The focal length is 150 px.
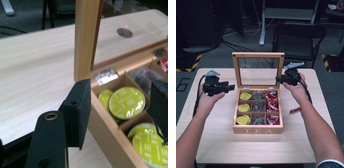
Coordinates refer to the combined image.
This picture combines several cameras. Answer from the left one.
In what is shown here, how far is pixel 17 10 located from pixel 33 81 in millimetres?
1531

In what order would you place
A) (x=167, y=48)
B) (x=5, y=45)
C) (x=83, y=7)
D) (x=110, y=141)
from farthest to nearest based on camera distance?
(x=5, y=45) → (x=167, y=48) → (x=110, y=141) → (x=83, y=7)

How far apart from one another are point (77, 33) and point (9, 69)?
0.202m

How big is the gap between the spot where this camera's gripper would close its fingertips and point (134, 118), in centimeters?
10.3

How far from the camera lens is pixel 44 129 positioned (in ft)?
0.209

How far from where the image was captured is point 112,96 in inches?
9.14

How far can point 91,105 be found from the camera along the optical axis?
0.663ft

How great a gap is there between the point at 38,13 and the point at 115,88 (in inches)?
61.24

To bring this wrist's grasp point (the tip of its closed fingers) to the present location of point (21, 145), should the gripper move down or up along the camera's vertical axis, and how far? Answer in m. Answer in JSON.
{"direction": "down", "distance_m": 0.018}

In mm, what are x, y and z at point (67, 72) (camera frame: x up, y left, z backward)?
(24, 32, -327)

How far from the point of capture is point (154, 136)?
7.71 inches

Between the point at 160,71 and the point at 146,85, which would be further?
the point at 160,71

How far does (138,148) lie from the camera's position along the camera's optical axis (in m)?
0.175

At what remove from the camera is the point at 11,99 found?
281 millimetres

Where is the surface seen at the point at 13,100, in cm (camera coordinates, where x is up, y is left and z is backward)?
(-2.8, 11.7, -28.0)

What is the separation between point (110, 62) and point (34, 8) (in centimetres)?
163.5

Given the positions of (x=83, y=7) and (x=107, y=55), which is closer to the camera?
(x=83, y=7)

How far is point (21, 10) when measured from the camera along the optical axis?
1.559 meters

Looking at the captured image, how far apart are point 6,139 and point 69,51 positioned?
0.217 metres

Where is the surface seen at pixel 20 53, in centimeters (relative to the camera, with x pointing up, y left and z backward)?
(6.5, 13.2, -34.9)

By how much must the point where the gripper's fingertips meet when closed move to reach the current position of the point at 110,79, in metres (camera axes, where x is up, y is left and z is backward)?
(0.015, -0.013, -0.121)

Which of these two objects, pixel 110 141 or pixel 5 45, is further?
pixel 5 45

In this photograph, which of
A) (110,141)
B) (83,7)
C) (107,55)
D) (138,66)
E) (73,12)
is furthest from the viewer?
(73,12)

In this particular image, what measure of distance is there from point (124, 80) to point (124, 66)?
0.025 m

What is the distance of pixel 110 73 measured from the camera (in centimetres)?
23.6

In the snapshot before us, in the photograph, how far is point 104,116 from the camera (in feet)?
0.626

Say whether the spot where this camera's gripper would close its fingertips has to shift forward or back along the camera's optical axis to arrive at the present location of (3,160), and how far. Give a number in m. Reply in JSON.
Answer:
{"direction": "back", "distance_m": 0.047}
